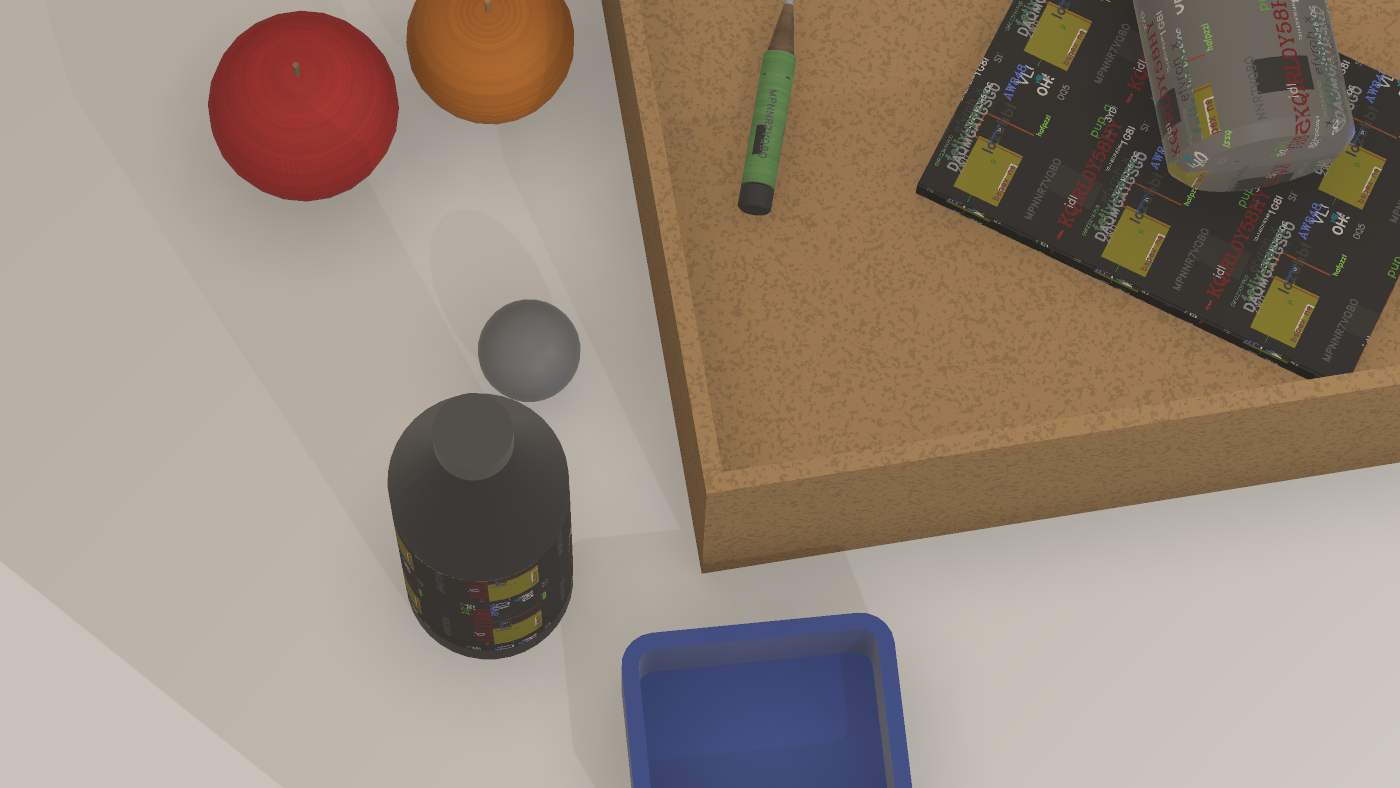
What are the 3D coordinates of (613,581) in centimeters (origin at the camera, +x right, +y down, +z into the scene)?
(-3.6, 7.8, 181.7)

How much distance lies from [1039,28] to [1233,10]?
11.0 centimetres

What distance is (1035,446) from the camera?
171.9 cm

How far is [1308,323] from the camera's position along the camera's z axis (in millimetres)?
1841

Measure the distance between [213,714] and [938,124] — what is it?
1.305ft

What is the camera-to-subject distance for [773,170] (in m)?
1.856

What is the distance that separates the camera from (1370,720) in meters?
1.804

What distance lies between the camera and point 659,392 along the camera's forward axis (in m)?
1.842

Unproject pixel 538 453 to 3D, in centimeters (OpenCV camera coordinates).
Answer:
(-6.1, 2.3, 165.9)

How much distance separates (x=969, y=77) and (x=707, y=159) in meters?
0.119

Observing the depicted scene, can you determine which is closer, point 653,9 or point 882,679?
point 882,679

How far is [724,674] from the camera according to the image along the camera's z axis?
5.914 ft

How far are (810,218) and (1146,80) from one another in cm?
15.6

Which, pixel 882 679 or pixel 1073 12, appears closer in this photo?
pixel 882 679

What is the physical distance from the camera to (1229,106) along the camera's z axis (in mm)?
1789

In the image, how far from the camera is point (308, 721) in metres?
1.797
